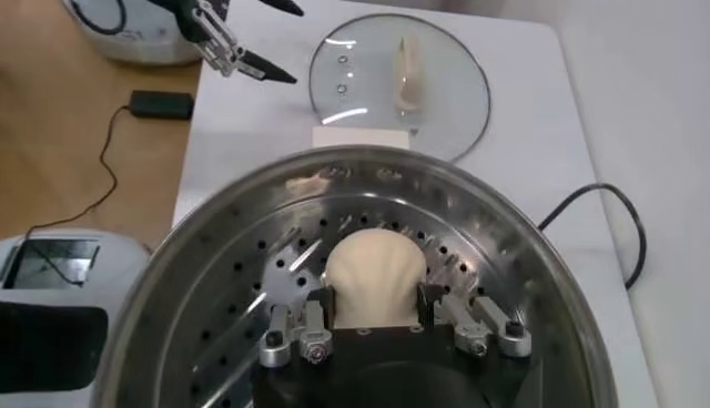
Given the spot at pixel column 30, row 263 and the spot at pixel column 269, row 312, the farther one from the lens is the spot at pixel column 30, row 263.
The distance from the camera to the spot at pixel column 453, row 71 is 56 cm.
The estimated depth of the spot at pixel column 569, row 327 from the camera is 24 cm.
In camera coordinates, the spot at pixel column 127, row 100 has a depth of 136 cm.
